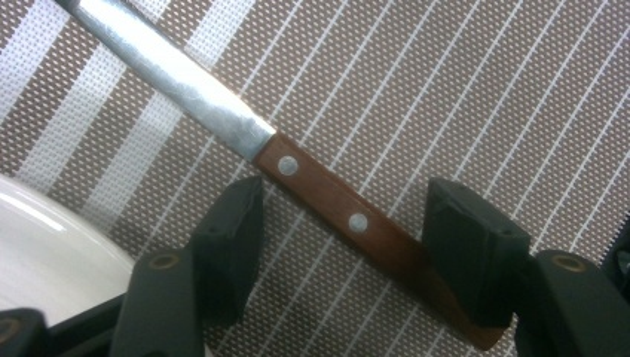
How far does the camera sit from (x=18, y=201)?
7.4cm

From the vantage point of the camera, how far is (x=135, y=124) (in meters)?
0.108

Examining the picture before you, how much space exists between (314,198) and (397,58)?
0.062 metres

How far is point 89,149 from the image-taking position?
10.7cm

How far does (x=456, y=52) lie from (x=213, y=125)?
0.090 meters

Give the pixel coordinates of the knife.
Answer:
[245, 142]

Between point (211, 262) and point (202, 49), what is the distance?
0.077 metres

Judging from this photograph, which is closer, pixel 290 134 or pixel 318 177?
pixel 318 177

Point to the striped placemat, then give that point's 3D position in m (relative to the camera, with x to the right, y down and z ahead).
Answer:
[482, 89], at (0.062, -0.032, 0.118)

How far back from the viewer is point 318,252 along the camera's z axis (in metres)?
0.115

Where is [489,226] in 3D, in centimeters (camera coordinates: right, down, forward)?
(3.7, 1.0, 6.8)

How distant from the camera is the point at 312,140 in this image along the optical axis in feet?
0.372

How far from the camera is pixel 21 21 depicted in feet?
0.343

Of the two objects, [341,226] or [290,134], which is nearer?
[341,226]

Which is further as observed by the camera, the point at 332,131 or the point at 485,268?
the point at 332,131

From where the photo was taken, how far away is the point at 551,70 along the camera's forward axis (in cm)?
12.0

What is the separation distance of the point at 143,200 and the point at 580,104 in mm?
163

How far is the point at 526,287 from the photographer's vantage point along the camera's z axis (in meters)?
0.066

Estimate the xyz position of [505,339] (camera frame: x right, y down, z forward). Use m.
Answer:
(0.064, 0.054, 0.106)
